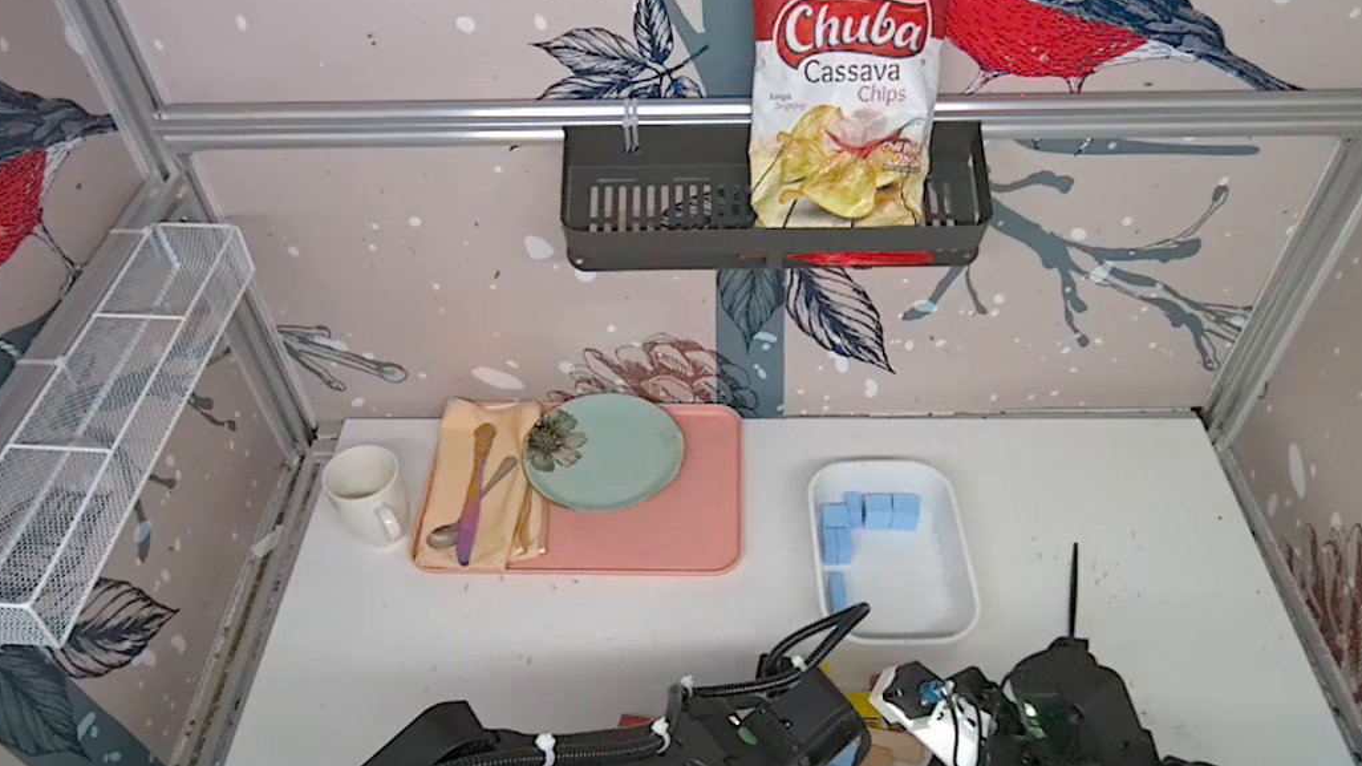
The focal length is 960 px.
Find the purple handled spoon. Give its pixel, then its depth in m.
(466, 534), 1.106 m
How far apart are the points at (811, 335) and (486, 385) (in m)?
0.42
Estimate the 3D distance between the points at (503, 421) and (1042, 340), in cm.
67.9
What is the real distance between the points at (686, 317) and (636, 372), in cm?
10.4
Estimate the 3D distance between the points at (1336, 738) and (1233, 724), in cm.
9.9
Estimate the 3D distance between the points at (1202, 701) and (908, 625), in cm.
30.0
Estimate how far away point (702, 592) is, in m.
1.06
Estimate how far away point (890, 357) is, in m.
1.21
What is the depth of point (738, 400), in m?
1.24
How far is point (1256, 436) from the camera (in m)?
1.22
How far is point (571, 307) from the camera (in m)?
1.14
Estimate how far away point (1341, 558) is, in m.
1.04
